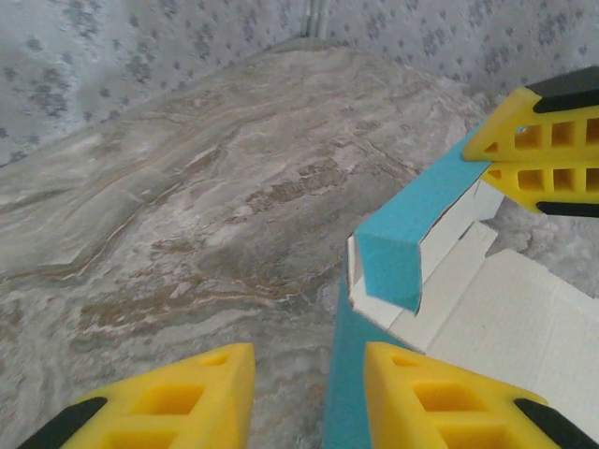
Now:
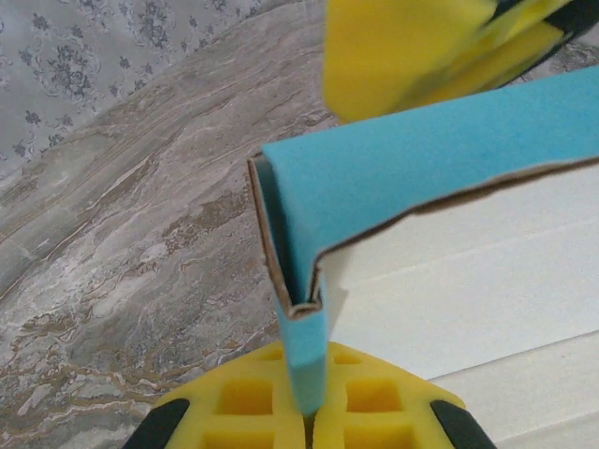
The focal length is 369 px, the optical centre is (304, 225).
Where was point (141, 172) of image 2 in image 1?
[214, 155]
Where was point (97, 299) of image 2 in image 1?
[208, 235]
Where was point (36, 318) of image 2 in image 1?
[160, 241]
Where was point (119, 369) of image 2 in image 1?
[239, 278]
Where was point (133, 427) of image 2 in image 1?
[260, 310]
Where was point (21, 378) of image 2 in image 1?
[164, 277]
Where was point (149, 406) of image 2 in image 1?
[266, 299]
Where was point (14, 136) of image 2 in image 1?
[88, 104]
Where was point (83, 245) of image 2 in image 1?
[182, 198]
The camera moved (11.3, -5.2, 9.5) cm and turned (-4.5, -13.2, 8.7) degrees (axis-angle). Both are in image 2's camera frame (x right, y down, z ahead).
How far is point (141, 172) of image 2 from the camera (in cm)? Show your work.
In image 1: (214, 155)
Lens distortion: small
With the camera's turn undone = (214, 155) rotated by (4.5, 13.2, -8.7) degrees = (288, 135)
Disparity in x = 288 - 141 = 147 px
Pixels from centre = 288 - 304 = -16 px
Depth = (focal length × move right - pixels from centre × move ahead) / disparity = (369 × 11.3 - (-16) × 9.5) / 147 = (4169.7 - (-152)) / 147 = 4321.7 / 147 = 29.4 cm
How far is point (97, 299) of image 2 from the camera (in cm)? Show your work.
In image 1: (208, 235)
Lens distortion: small
With the camera's turn undone = (208, 235) rotated by (4.5, 13.2, -8.7) degrees = (295, 214)
Disparity in x = 295 - 97 = 198 px
Pixels from centre = 295 - 304 = -9 px
Depth = (focal length × move right - pixels from centre × move ahead) / disparity = (369 × 11.3 - (-9) × 9.5) / 198 = (4169.7 - (-85.5)) / 198 = 4255.2 / 198 = 21.5 cm
